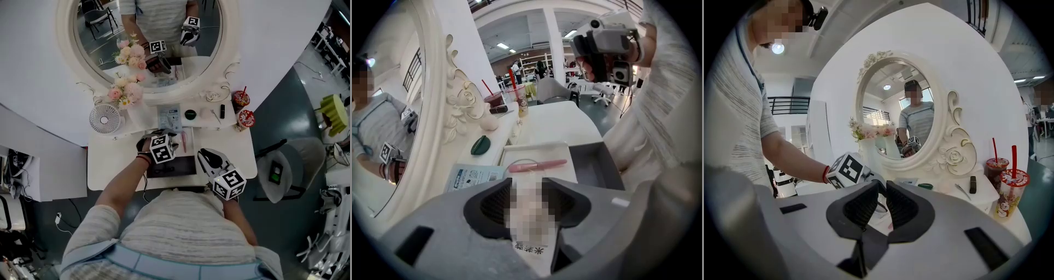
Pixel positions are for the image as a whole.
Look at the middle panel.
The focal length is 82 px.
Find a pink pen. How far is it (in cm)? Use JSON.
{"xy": [536, 164], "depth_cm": 14.3}
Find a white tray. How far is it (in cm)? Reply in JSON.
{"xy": [515, 155], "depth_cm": 17.3}
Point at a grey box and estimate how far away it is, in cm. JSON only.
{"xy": [599, 164], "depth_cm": 16.2}
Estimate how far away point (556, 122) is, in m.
0.326
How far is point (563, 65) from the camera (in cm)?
169.8
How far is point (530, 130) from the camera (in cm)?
32.8
